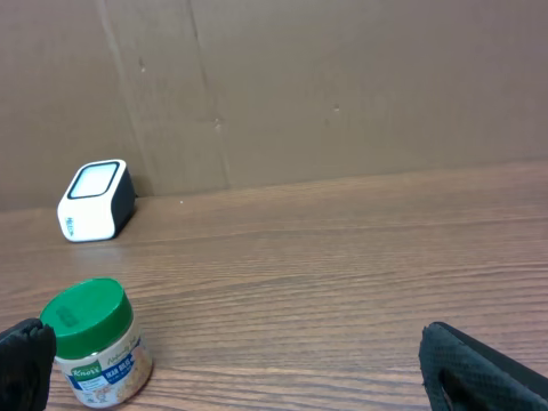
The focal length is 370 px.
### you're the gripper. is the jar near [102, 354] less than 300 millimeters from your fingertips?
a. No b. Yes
b.

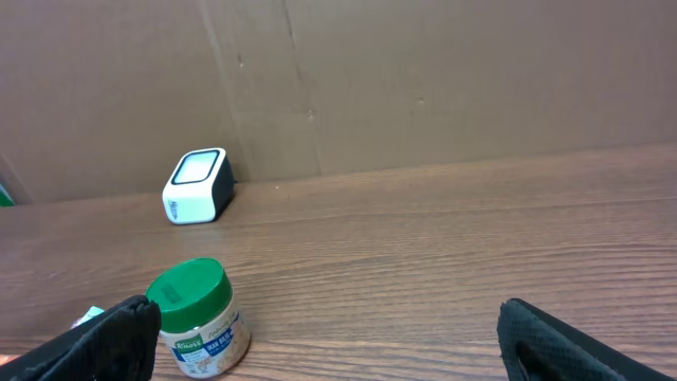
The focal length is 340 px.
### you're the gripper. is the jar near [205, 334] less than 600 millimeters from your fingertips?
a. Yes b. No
a.

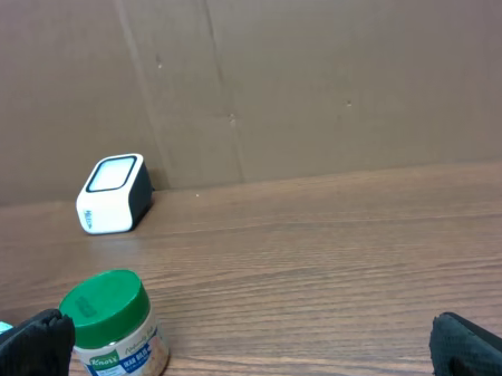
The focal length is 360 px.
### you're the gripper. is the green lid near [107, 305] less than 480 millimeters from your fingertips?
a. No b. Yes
b.

